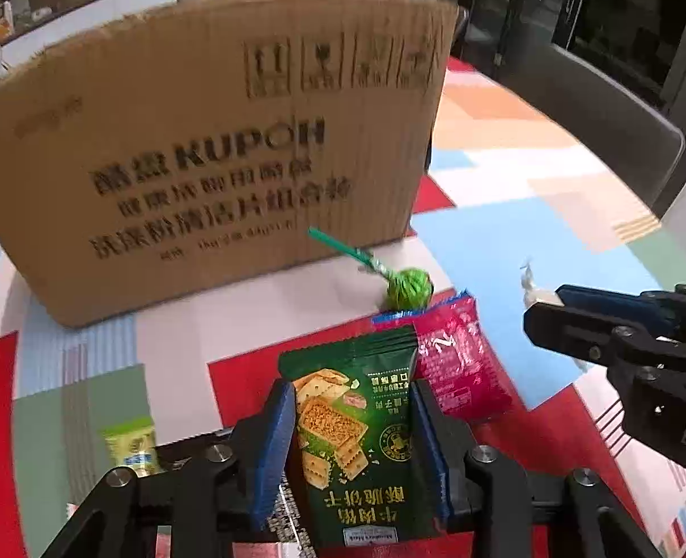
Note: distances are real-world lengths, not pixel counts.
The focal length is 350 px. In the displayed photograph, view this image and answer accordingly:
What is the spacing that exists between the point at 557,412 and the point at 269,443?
163mm

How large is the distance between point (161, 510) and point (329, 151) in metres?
0.150

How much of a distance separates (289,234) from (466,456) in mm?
143

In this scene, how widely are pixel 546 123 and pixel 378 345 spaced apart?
0.483 m

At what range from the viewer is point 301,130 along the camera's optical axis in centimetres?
14.0

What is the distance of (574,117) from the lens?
47.9cm

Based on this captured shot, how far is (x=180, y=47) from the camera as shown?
93 mm

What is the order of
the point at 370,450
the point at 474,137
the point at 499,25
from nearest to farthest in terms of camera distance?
the point at 370,450
the point at 474,137
the point at 499,25

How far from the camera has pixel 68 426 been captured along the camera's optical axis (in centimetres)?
13.6

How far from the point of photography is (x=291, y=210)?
173 millimetres

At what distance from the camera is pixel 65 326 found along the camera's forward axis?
6.42 inches

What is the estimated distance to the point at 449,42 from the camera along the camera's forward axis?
0.415 ft

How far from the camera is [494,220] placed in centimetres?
25.7

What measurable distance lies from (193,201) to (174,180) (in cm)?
1.4

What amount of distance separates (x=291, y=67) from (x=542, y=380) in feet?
0.664

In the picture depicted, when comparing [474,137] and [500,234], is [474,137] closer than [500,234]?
No

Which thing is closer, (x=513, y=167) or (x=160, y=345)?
(x=160, y=345)

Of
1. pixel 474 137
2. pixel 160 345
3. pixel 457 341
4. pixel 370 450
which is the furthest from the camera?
pixel 474 137

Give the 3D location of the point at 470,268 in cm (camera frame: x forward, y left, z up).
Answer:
(22.2, -8.5, 0.7)

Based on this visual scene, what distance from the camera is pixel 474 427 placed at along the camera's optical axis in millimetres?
155

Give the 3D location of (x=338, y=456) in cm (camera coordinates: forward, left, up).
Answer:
(11.1, 0.2, -6.2)

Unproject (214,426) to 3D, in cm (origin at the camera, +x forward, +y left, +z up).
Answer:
(15.0, 6.3, -7.0)

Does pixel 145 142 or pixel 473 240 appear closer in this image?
pixel 145 142
